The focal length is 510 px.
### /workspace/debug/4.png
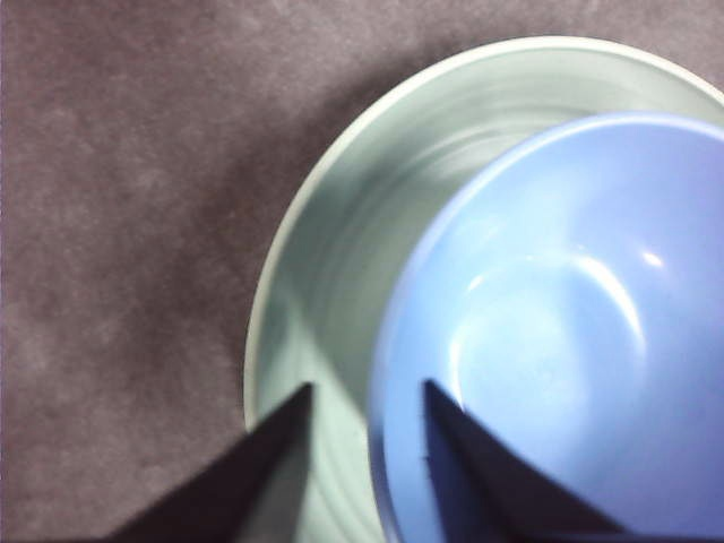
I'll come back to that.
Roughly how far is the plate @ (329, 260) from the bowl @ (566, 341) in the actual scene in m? Looks like 0.078 m.
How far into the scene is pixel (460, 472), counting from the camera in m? Roughly 0.087 m.
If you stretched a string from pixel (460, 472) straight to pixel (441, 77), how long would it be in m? I'd say 0.107 m.
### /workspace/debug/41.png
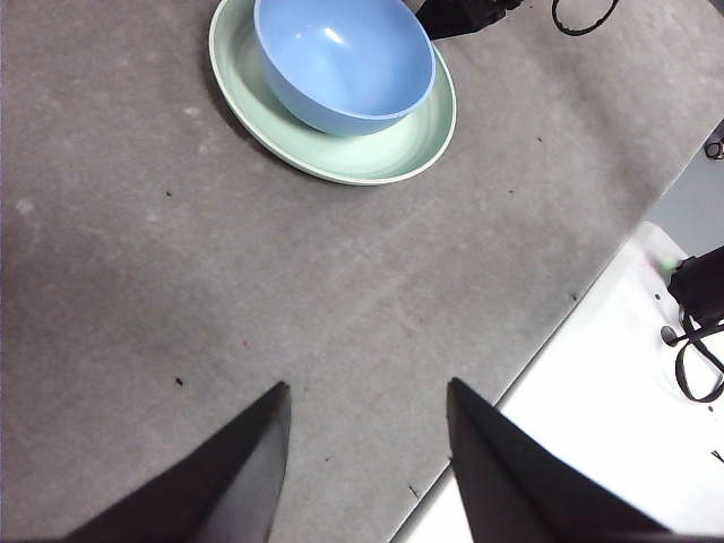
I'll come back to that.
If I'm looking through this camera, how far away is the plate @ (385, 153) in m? Maybe 0.416 m.
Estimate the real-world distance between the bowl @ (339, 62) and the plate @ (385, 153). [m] It comes to 0.088 m.
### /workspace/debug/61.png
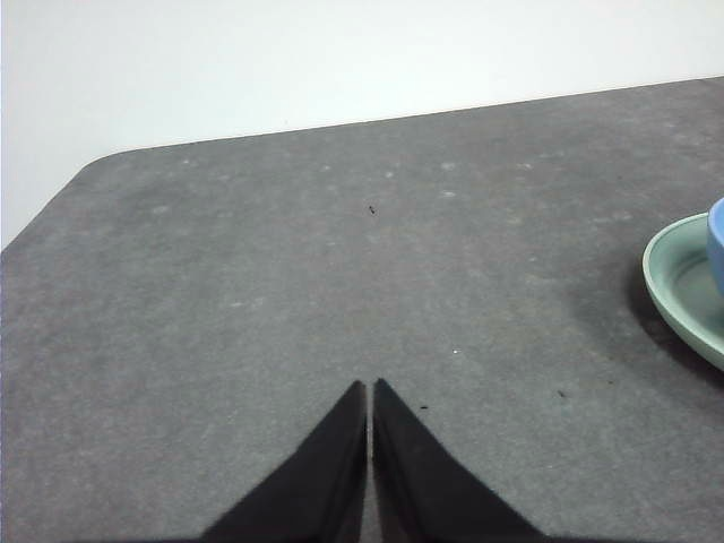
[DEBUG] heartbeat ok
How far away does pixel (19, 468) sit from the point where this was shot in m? I'd estimate 0.260 m.
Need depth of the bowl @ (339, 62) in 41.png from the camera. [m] Its depth is about 0.430 m.
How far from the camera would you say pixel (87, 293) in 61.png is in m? I'd say 0.395 m.
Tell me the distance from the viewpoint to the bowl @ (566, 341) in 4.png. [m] It's 0.161 m away.
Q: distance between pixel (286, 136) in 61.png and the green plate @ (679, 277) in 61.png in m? They're about 0.499 m apart.
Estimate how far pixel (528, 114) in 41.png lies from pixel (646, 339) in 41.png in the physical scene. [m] Around 0.238 m.
